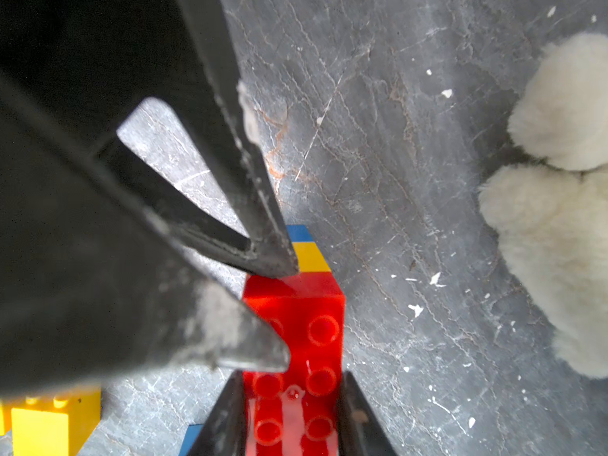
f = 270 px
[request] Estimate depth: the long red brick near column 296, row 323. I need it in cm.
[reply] ~8 cm
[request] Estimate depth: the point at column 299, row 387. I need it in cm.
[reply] ~8 cm
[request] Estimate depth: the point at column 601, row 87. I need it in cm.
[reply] ~11 cm
